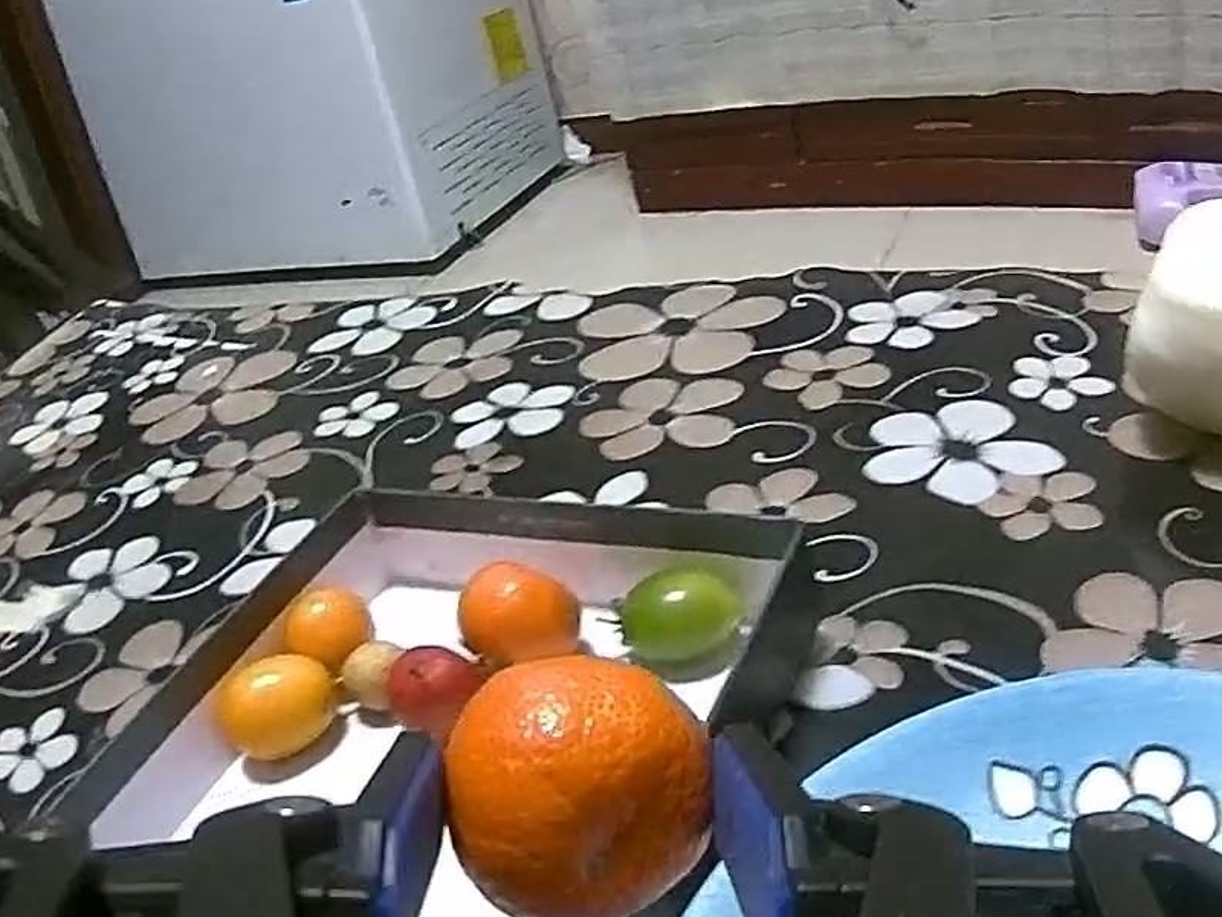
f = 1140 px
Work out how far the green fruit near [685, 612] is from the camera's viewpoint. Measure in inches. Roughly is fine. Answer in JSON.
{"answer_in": 13}
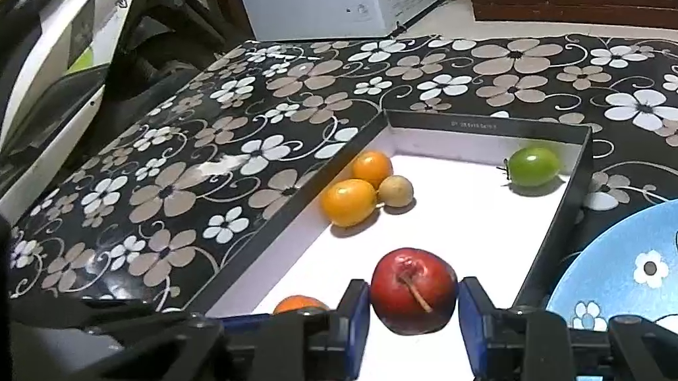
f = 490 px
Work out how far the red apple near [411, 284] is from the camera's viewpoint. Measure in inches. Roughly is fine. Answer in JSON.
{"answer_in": 5}
